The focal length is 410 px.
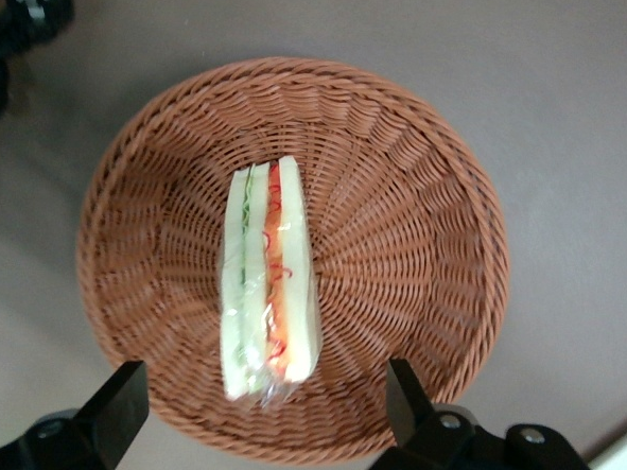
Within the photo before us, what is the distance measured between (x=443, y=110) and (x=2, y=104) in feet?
1.062

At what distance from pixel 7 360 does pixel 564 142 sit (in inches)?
19.48

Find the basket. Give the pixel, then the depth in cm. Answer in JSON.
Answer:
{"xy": [401, 254], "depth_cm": 31.1}

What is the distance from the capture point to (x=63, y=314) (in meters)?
0.354

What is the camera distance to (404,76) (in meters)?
0.292

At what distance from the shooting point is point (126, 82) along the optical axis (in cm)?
30.3

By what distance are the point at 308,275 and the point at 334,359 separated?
0.402 feet

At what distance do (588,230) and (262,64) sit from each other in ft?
0.889

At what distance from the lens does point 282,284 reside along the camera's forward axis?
0.765 feet

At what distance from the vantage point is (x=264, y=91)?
261 millimetres

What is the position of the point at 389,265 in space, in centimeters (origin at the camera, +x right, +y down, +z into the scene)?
(5.8, 2.4, 31.4)

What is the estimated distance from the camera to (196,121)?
0.274m

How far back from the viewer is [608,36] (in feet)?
0.916

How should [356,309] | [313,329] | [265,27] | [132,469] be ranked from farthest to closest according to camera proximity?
[132,469] → [356,309] → [265,27] → [313,329]

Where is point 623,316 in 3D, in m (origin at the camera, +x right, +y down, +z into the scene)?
(0.253, 0.067, 0.328)

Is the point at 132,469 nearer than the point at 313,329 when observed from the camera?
No

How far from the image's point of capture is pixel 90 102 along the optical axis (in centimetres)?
30.8

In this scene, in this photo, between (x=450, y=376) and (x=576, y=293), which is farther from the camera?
(x=576, y=293)
